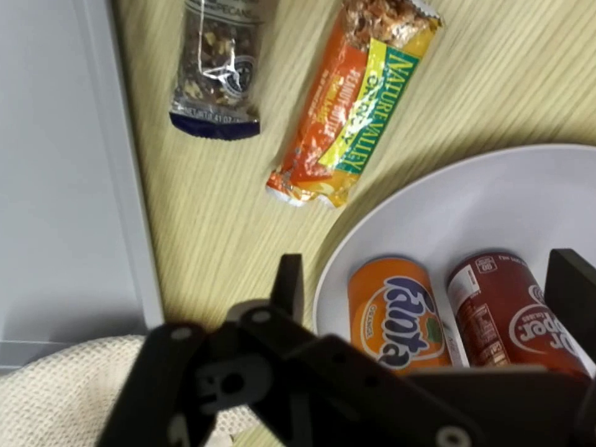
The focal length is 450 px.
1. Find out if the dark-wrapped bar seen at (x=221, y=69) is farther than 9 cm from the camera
yes
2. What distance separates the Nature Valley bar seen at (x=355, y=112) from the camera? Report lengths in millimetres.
~215 mm
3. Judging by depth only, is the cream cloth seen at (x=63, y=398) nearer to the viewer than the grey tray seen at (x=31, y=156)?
no
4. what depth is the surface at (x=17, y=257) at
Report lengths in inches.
~12.0 in
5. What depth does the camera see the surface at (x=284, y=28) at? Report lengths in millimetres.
~218 mm
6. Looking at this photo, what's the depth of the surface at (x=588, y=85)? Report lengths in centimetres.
~22.7 cm
